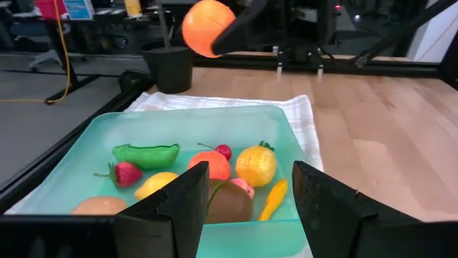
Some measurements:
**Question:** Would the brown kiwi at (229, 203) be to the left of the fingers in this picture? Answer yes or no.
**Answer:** Yes

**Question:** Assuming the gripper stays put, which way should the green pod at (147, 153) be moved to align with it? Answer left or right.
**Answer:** Right

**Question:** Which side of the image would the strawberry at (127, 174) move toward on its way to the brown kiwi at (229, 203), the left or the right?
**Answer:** Right

